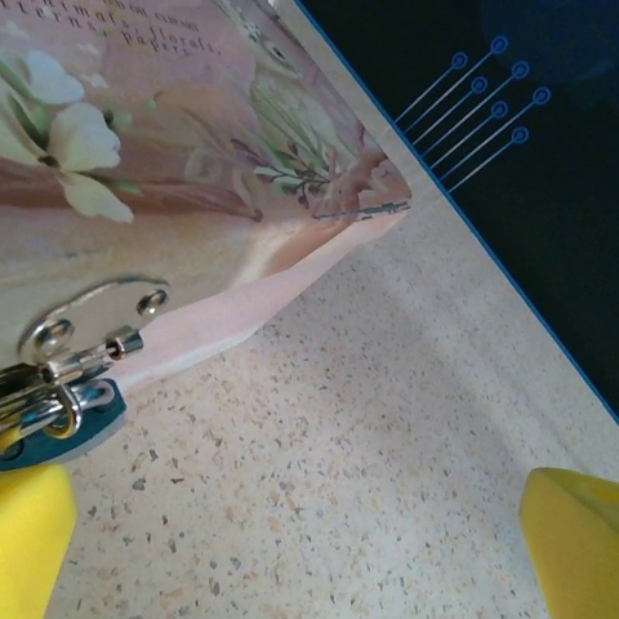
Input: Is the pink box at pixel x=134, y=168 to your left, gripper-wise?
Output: yes
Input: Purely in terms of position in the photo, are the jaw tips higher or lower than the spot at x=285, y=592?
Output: The jaw tips are higher in the photo.
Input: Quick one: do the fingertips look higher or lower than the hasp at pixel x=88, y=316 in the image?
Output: In the image, the fingertips appear lower than the hasp at pixel x=88, y=316.
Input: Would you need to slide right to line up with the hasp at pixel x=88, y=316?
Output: no
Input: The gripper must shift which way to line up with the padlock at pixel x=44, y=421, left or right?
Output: Left.
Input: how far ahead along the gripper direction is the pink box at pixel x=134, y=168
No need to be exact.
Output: 1 centimeter.
